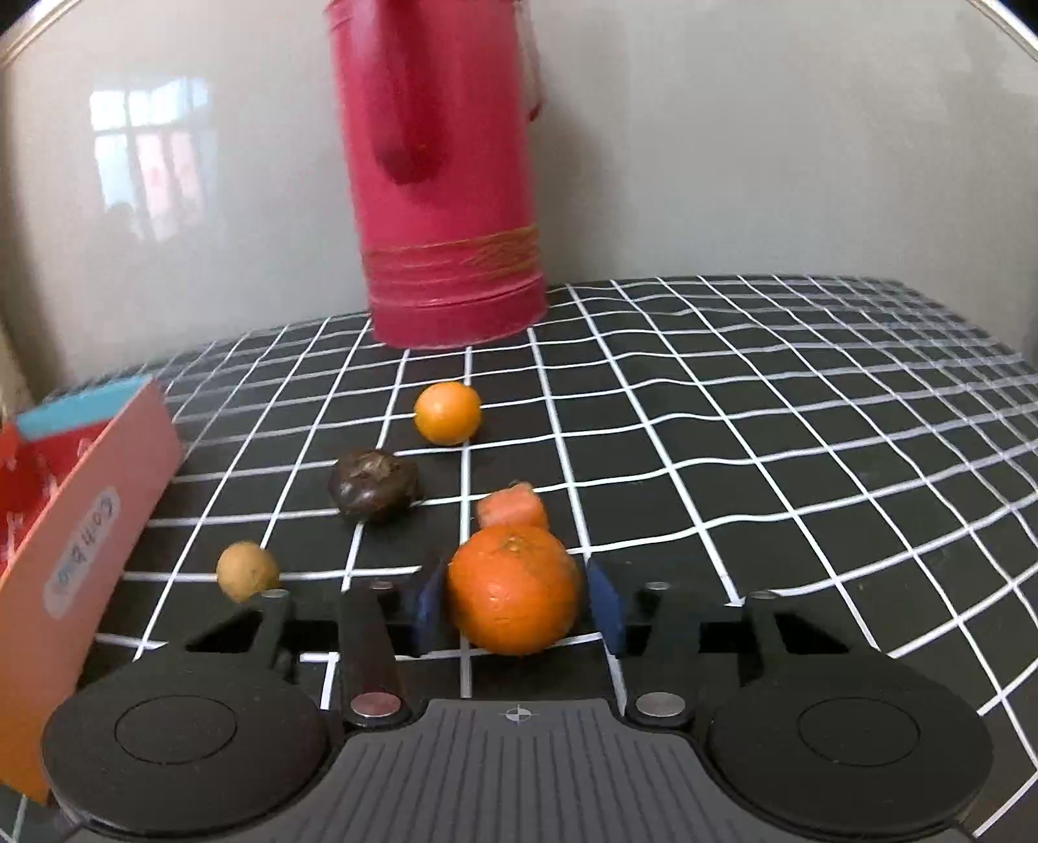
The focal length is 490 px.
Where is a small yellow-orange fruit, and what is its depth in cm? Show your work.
Location: (448, 414)
Edges: (414, 413), (482, 413)
Size in pixels = 482 − 414 = 68 px
Real size ≈ 3.4 cm
Distance from the camera = focal length × real size ÷ size in pixels = 490 × 3.4 ÷ 68 = 24.5 cm
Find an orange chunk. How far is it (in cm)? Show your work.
Location: (513, 508)
Edges: (477, 505), (543, 505)
Size in pixels = 543 − 477 = 66 px
Real size ≈ 2.5 cm
Distance from the camera = focal length × real size ÷ size in pixels = 490 × 2.5 ÷ 66 = 18.6 cm
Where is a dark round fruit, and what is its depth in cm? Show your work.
Location: (374, 484)
Edges: (370, 449), (379, 521)
Size in pixels = √((379 − 370)² + (521 − 449)²) = 73 px
Real size ≈ 3.1 cm
Distance from the camera = focal length × real size ÷ size in pixels = 490 × 3.1 ÷ 73 = 20.8 cm
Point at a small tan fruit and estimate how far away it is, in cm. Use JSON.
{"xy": [247, 571], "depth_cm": 15.5}
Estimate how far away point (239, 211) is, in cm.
39.3
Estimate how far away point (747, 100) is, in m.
0.368
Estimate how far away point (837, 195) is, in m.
0.423
